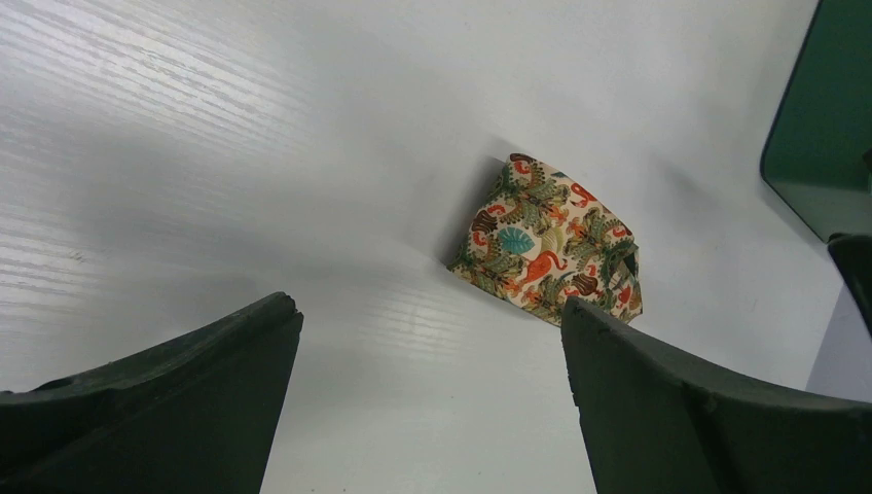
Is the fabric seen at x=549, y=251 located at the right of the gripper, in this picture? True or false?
True
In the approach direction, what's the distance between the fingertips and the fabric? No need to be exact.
5 centimetres
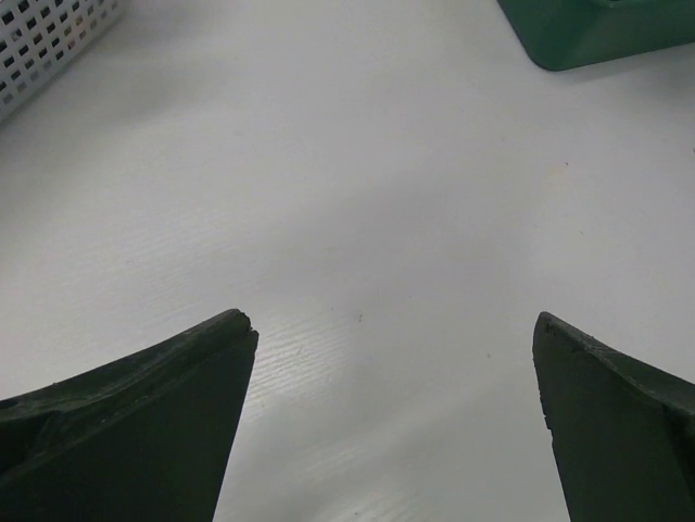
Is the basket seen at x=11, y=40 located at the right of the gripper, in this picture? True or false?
False
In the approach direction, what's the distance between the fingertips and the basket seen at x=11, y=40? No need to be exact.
17 centimetres
